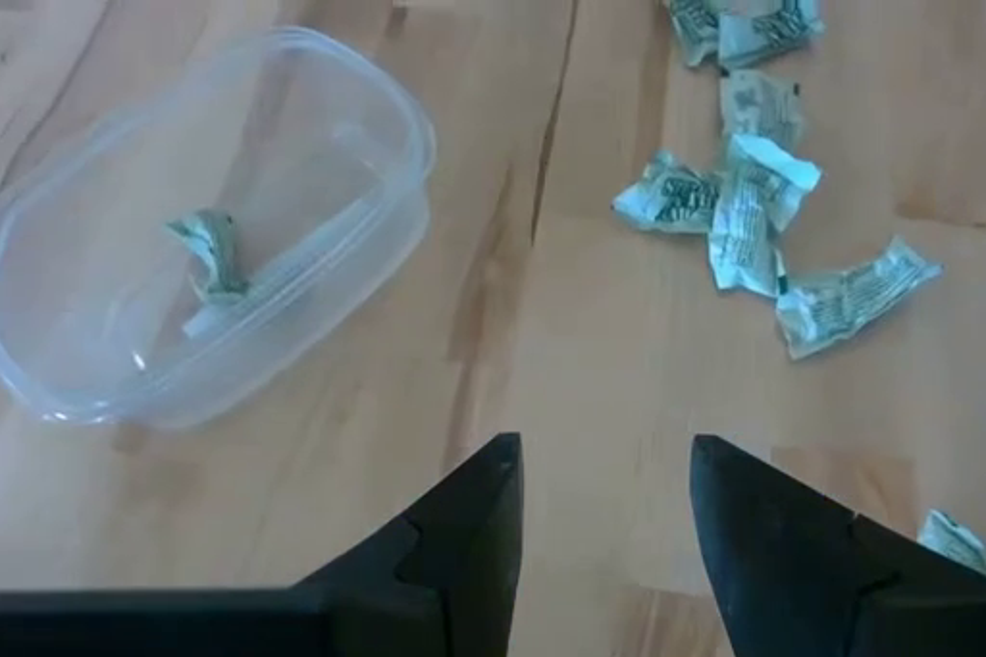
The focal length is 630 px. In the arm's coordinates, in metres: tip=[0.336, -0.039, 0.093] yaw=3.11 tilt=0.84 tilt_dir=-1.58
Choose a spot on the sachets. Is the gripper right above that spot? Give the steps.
Sachets: at (759, 193)
Spot straight below the gripper: (592, 554)
Error right in the image: about 0.060 m
Error up in the image: about 0.116 m
Image right, in the arm's axes = (cos(yaw), sin(yaw)) = (cos(3.11), sin(3.11)) = (-1.000, 0.032)
Image up, in the arm's axes = (-sin(yaw), cos(yaw)) = (-0.032, -1.000)
Move = error right * image right + error up * image up = 0.060 * (-1.000, 0.032) + 0.116 * (-0.032, -1.000) = (-0.064, -0.114) m
Goal = tip + move = (0.336, -0.039) + (-0.064, -0.114) = (0.272, -0.153) m
Distance to move = sqrt((-0.064)^2 + (-0.114)^2) = 0.131 m
Lined up (within 0.02 m)? 0.131 >= 0.02, so no
